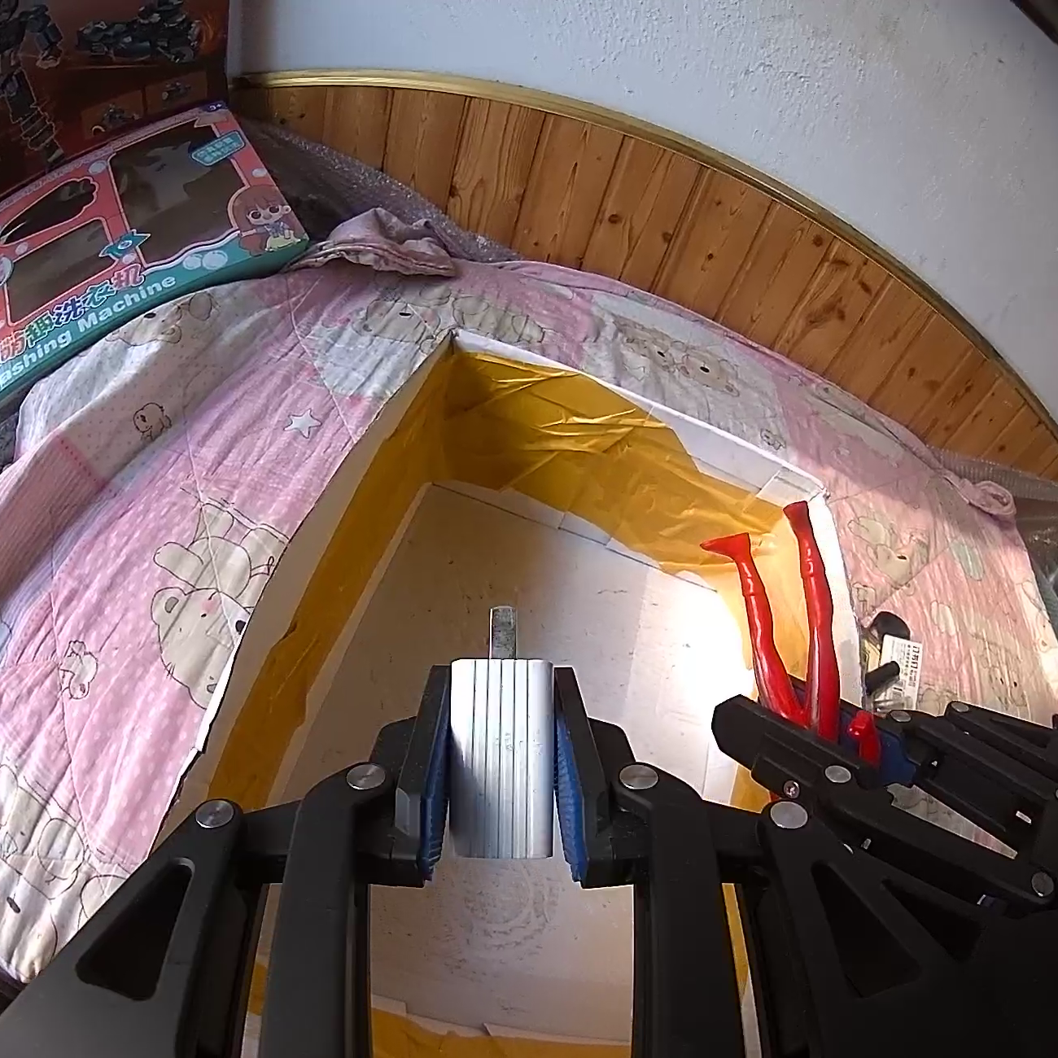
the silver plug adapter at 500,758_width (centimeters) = 2.2
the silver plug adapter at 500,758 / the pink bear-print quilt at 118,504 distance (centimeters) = 32.6
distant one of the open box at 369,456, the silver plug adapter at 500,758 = open box
